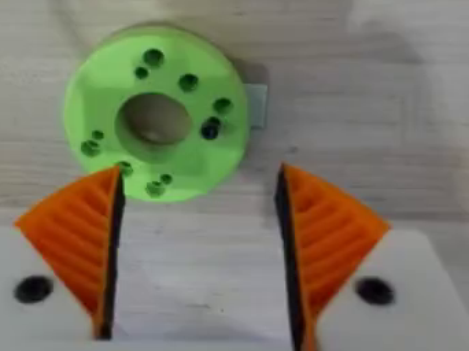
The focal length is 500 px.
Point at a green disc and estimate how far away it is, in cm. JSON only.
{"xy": [155, 65], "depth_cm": 22.5}
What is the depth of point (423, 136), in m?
0.252
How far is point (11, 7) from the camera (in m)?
0.235
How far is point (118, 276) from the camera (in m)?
0.316
